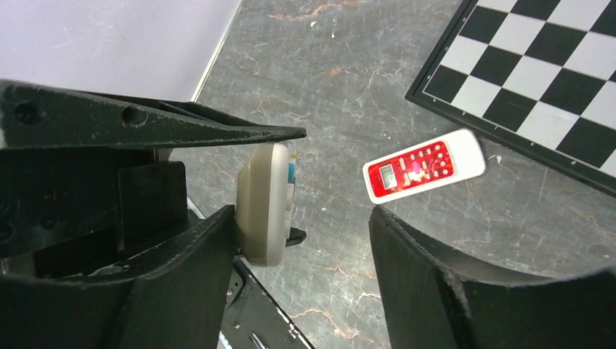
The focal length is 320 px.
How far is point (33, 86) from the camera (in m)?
0.102
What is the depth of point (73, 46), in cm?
51.8
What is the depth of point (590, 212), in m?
0.287
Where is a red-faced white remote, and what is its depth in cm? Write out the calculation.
Location: (443, 161)
Opposite edges: (367, 186), (480, 148)
Span in pixels = √((480 − 367)² + (186 − 148)²) = 119 px
Physical span ≈ 13.2 cm
Distance = focal length × physical span / span in pixels = 320 × 13.2 / 119 = 35.5 cm
